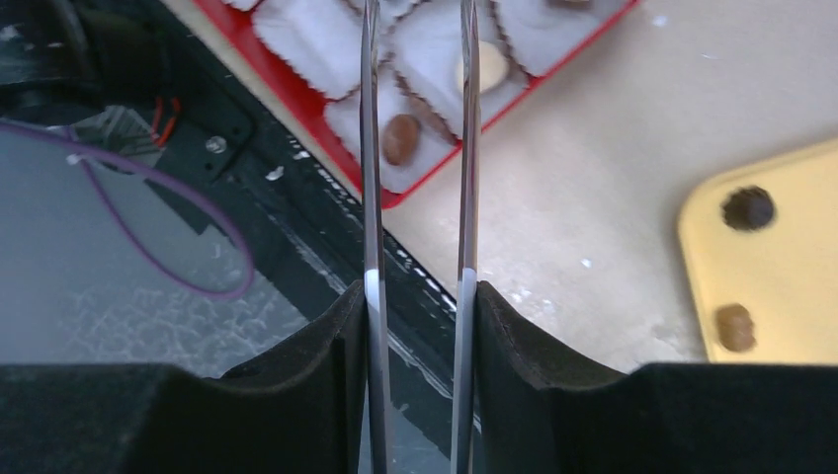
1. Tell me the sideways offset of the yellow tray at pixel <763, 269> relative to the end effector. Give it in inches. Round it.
The left/right gap between the gripper fingers and the yellow tray at pixel <763, 269> measures 9 inches to the right.
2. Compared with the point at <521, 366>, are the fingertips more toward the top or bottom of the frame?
The fingertips are nearer the top of the frame than the point at <521, 366>.
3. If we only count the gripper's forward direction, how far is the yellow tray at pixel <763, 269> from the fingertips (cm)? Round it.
Counting only the direction the gripper points, the yellow tray at pixel <763, 269> is ahead of the jaw tips by 9 centimeters.
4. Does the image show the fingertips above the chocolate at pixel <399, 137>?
No.
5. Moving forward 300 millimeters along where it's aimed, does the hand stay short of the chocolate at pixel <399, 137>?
no
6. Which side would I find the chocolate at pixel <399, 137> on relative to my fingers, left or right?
Horizontally, the chocolate at pixel <399, 137> is offset from the gripper to the left.
